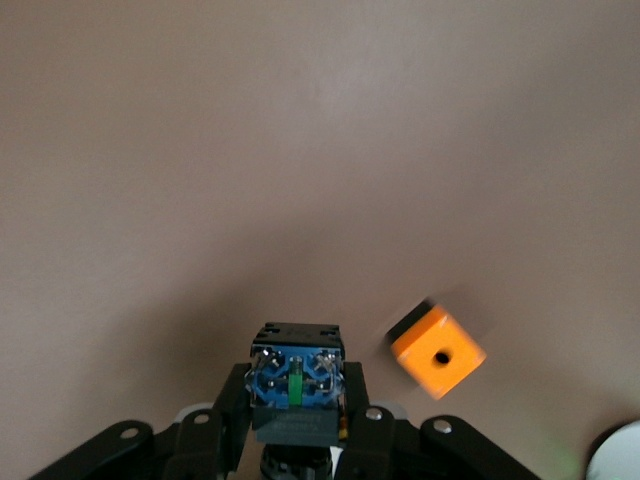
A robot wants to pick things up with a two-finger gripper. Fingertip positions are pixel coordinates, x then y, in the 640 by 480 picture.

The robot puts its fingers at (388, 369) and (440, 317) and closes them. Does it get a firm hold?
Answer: No

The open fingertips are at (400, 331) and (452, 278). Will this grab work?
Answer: No

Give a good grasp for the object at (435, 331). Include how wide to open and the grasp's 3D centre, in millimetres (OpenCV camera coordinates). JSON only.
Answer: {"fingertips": [[405, 369], [461, 321]], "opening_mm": 90, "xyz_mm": [134, 127, 469]}

